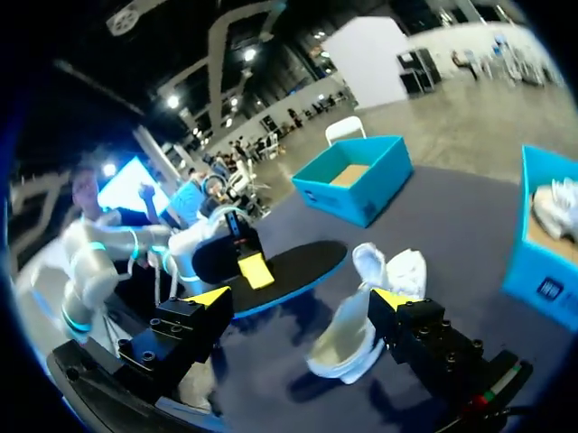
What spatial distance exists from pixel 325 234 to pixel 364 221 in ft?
0.474

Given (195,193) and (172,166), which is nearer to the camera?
(195,193)

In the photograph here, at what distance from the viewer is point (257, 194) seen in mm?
4108

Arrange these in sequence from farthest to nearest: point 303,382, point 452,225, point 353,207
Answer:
point 353,207 > point 452,225 > point 303,382

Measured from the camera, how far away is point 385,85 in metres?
3.939

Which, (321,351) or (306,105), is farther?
(306,105)

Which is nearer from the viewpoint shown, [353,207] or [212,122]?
[353,207]

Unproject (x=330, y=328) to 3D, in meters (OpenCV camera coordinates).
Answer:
(0.049, 0.178, 0.278)

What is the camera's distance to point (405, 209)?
49.0 cm

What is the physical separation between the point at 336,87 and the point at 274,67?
98.03 inches

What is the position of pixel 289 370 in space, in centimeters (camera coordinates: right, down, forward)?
(-2.7, 32.6, 32.4)

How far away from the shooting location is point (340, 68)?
4.299 meters

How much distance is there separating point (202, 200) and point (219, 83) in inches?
213.62

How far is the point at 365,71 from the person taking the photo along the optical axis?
12.986 ft

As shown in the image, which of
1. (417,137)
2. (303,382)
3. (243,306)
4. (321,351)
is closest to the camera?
(243,306)

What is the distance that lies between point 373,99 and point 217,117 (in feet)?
17.748

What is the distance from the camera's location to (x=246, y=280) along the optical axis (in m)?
0.198

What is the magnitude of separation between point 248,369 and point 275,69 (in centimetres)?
797.8

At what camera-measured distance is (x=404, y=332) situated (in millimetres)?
65

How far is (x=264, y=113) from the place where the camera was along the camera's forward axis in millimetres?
6094

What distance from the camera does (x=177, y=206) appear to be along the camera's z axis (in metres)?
2.698

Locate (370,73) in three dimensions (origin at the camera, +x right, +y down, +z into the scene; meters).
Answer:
(1.957, -4.210, 3.909)

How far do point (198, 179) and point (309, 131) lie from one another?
4.078 m
